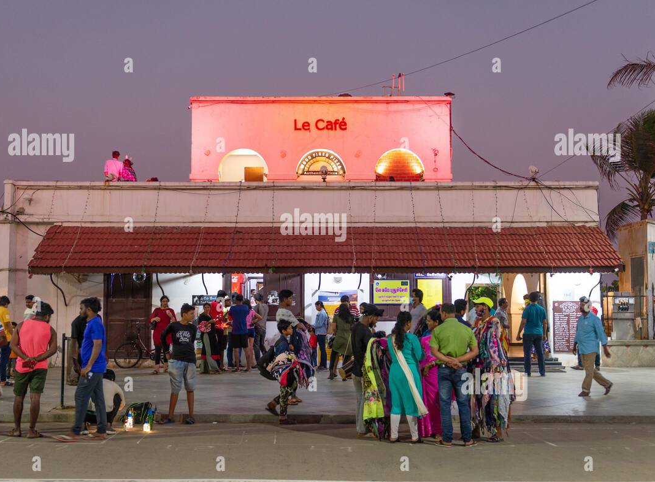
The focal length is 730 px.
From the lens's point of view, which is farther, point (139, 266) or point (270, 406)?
point (139, 266)

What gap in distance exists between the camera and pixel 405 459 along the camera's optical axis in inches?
335

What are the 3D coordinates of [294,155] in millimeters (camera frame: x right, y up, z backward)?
(-1212, 3099, -26586)

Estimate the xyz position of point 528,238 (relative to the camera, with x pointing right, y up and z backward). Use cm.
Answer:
(548, 7, -2013)

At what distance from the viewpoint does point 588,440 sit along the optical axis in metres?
10.1

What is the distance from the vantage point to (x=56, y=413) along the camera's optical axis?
11.7m

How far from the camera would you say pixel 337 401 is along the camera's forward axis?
1329cm

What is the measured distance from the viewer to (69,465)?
26.8 feet

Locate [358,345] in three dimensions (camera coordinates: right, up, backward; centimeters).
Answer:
(45, -152, -1066)

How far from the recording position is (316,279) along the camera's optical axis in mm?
20420

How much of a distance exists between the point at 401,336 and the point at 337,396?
15.1ft

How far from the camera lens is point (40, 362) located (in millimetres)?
9953

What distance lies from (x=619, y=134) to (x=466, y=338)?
25.7 m

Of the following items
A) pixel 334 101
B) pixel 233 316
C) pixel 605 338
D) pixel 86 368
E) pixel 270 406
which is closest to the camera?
pixel 86 368

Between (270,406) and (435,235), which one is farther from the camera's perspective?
(435,235)

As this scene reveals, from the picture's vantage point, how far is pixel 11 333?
14.7 m

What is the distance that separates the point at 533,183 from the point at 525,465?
539 inches

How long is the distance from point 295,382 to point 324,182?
1059 centimetres

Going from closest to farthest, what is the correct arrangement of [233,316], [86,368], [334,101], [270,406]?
1. [86,368]
2. [270,406]
3. [233,316]
4. [334,101]

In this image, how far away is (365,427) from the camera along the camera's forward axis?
10.3 m

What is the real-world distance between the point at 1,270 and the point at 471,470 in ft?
50.8

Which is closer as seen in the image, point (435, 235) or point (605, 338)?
point (605, 338)

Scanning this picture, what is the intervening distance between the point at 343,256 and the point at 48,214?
8.34 metres
